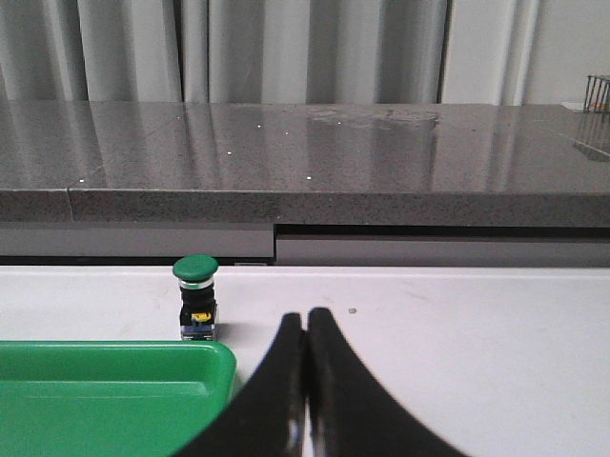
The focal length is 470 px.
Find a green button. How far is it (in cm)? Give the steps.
Pixel: (193, 268)
Endpoints: (172, 268), (217, 268)
Size in pixels = 217 - 172 = 45 px
Physical size ~ 3.8 cm
Distance = focal length * physical size / size in pixels = 470 * 3.8 / 45 = 39.7 cm
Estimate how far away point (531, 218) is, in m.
0.526
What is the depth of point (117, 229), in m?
0.556
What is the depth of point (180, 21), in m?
1.053
